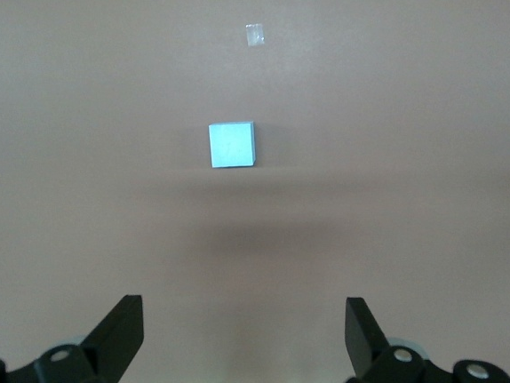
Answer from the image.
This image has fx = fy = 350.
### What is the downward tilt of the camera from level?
About 74°

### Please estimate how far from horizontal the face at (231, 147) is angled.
About 3°

